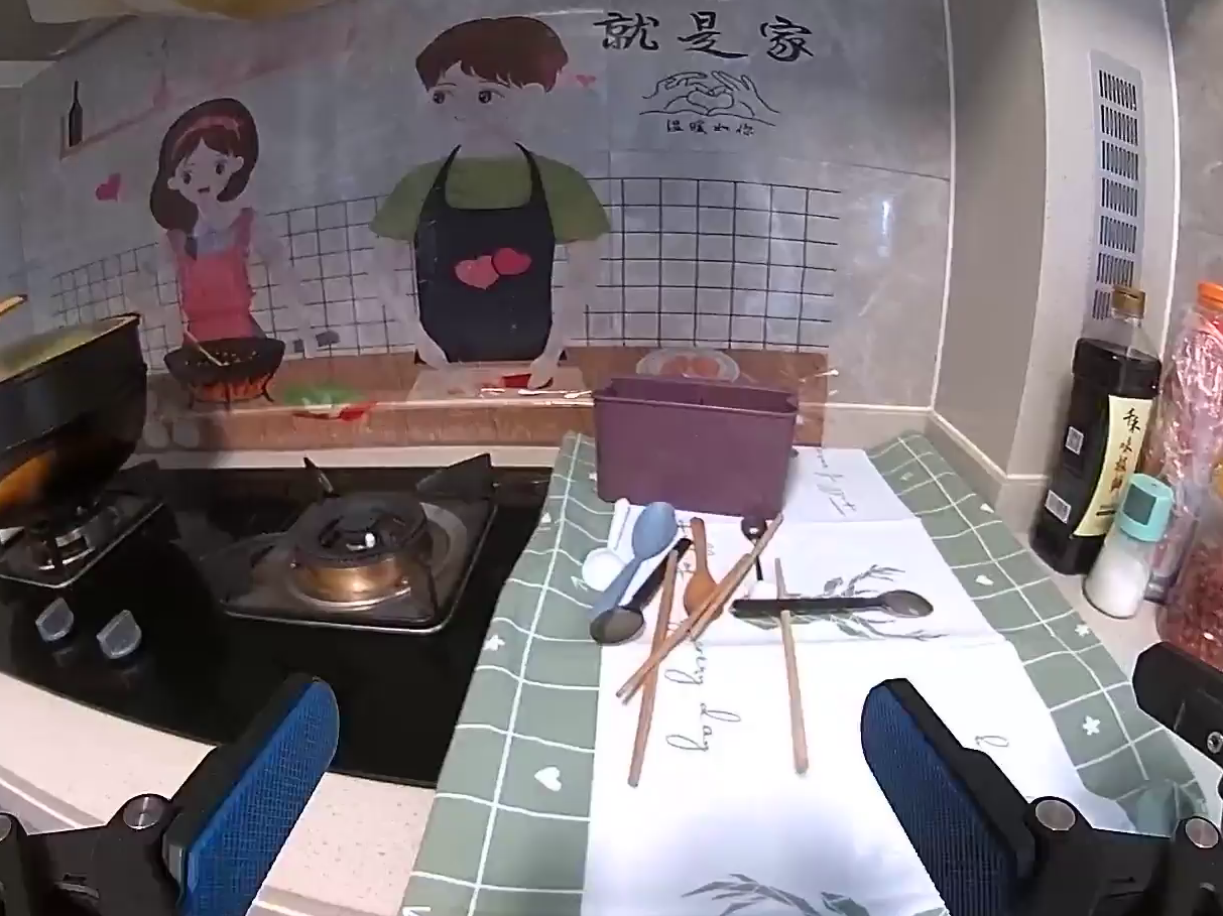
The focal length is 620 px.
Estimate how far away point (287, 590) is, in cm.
45.6
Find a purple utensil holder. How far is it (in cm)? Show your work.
Location: (704, 446)
Opposite edges: (595, 434), (790, 456)
Apparent size = √((790 − 595)² + (456 − 434)²) = 196 px
True size ≈ 17.9 cm
Distance = focal length × true size ÷ apparent size = 620 × 17.9 ÷ 196 = 56.6 cm
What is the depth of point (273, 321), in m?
0.70
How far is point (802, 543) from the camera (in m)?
0.53
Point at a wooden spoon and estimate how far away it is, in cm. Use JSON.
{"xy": [698, 587], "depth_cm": 46.5}
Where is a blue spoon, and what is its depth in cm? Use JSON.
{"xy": [658, 524], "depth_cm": 54.0}
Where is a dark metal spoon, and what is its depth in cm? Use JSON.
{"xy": [620, 624], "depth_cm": 42.4}
